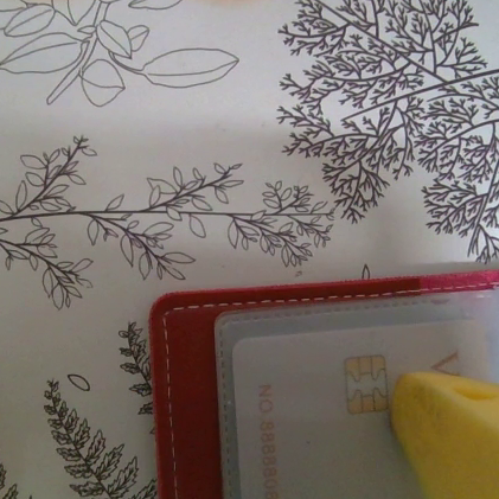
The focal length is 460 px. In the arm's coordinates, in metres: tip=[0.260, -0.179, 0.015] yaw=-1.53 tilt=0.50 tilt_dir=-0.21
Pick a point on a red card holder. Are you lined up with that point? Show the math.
Red card holder: pixel (181, 319)
Spot straight below the gripper: (198, 389)
Error right in the image ≈ -0.002 m
Error up in the image ≈ 0.014 m
Image right, in the arm's axes = (cos(yaw), sin(yaw)) = (cos(-1.53), sin(-1.53)) = (0.041, -0.999)
Image up, in the arm's axes = (-sin(yaw), cos(yaw)) = (0.999, 0.041)
Move = error right × image right + error up × image up = -0.002 × (0.041, -0.999) + 0.014 × (0.999, 0.041) = (0.014, 0.003) m
New position = tip + move = (0.260, -0.179) + (0.014, 0.003) = (0.274, -0.176) m
Distance to move = √(0.014² + 0.003²) = 0.014 m
Lined up (within 0.02 m)? 0.014 < 0.02, so yes
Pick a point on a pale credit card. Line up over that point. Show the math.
Pale credit card: pixel (313, 392)
Spot straight below the gripper: (198, 389)
Error right in the image ≈ 0.023 m
Error up in the image ≈ -0.001 m
Image right, in the arm's axes = (cos(yaw), sin(yaw)) = (cos(-1.53), sin(-1.53)) = (0.041, -0.999)
Image up, in the arm's axes = (-sin(yaw), cos(yaw)) = (0.999, 0.041)
Move = error right × image right + error up × image up = 0.023 × (0.041, -0.999) + (-0.001) × (0.999, 0.041) = (0.000, -0.023) m
New position = tip + move = (0.260, -0.179) + (0.000, -0.023) = (0.260, -0.202) m
Distance to move = √(0.000² + (-0.023)²) = 0.023 m
Lined up before the move (within 0.02 m)? 0.023 ≥ 0.02, so no
